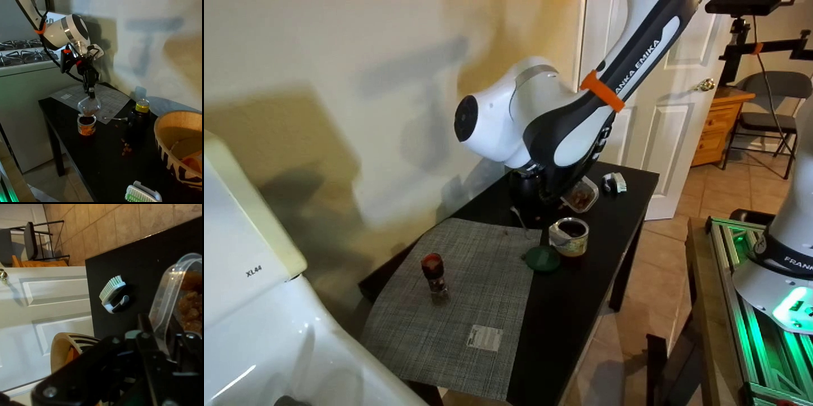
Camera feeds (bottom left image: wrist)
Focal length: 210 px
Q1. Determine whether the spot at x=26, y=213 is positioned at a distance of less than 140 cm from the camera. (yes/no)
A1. no

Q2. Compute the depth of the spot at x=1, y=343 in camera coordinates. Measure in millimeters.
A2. 1088 mm

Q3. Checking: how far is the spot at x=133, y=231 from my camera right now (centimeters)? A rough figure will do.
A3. 157 cm

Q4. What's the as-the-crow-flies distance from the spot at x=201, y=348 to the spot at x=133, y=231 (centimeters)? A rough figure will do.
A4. 160 cm

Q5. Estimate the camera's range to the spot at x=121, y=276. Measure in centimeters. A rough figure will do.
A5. 52 cm

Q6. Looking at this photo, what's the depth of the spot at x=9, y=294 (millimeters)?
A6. 1258 mm

